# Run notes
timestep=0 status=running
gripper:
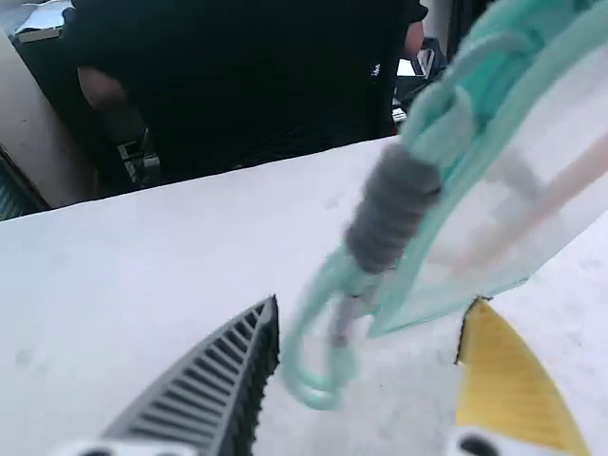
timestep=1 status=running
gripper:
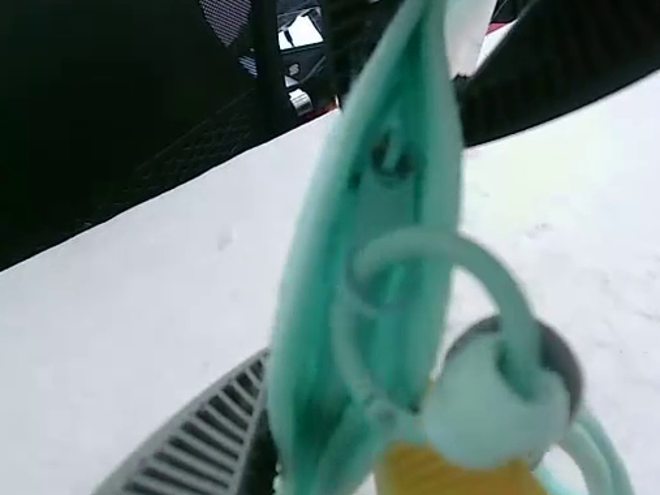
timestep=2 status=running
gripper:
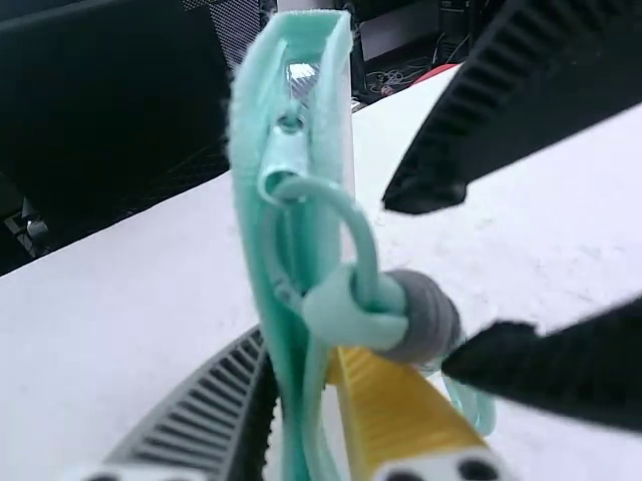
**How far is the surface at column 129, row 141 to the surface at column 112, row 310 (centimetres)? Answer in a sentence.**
It comes to 39.5 centimetres.

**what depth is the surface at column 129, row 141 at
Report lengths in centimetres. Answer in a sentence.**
I'd say 71.2 centimetres.

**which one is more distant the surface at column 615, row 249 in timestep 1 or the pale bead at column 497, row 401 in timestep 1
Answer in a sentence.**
That would be the surface at column 615, row 249 in timestep 1.

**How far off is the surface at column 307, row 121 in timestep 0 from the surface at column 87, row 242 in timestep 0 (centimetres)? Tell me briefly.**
About 48.4 centimetres apart.

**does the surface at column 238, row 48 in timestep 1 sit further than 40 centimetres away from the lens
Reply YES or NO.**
YES

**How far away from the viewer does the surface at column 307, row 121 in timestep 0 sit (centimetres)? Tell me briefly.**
Close to 81.0 centimetres.

